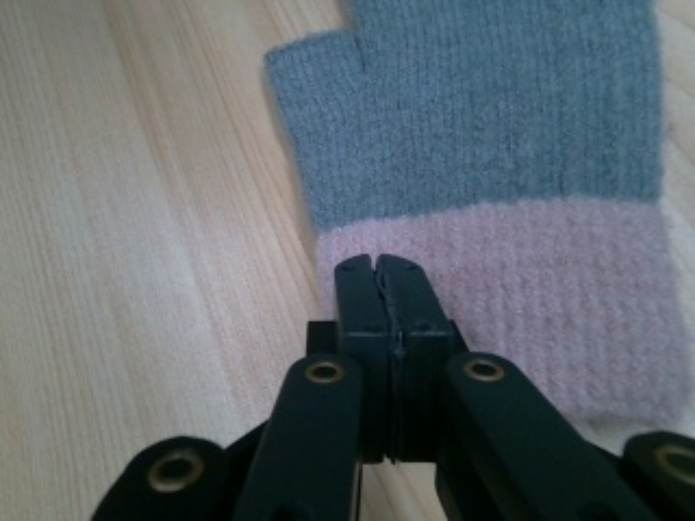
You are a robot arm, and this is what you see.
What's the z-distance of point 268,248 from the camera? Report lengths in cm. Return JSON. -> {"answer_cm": 13.5}
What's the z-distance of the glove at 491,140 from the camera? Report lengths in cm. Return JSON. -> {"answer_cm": 12.5}
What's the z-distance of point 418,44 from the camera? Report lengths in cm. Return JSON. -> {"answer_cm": 13.9}
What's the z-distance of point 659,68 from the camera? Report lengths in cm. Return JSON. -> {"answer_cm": 12.9}
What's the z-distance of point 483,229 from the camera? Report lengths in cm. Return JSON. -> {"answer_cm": 12.1}
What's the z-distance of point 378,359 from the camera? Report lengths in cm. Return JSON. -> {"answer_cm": 7.5}
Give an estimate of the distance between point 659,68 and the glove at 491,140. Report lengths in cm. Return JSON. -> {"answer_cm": 5.1}
